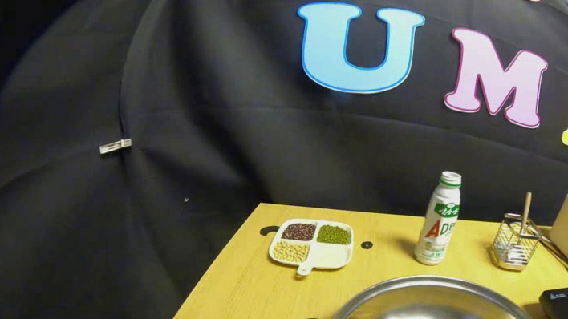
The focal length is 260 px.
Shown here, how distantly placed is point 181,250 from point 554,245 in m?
1.126

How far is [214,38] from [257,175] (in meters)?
0.468

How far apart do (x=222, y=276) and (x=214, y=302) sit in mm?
67

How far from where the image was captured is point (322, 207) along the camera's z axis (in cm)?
70.0

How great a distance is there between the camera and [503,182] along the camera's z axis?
569 millimetres

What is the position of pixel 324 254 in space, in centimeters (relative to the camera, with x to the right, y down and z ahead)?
(7.0, 19.7, 43.5)

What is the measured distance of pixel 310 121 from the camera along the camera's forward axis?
0.658m

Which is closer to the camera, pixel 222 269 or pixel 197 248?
pixel 222 269

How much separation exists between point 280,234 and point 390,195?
349mm

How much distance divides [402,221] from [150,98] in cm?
82.6

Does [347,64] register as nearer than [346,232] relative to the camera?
No

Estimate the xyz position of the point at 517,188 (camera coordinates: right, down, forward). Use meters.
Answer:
(0.723, 0.061, 0.555)

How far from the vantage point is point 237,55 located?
0.637 m

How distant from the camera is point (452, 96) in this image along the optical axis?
570 millimetres

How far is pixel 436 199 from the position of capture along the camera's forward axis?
37.9 centimetres

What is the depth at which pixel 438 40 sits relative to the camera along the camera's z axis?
545 mm

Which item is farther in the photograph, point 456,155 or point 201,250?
point 201,250

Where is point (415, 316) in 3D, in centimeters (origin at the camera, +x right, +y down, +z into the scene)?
(17.3, 24.3, 25.3)

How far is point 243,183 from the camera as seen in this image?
0.721m

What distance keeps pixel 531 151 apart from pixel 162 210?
3.854ft

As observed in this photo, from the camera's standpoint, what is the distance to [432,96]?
58.7 cm
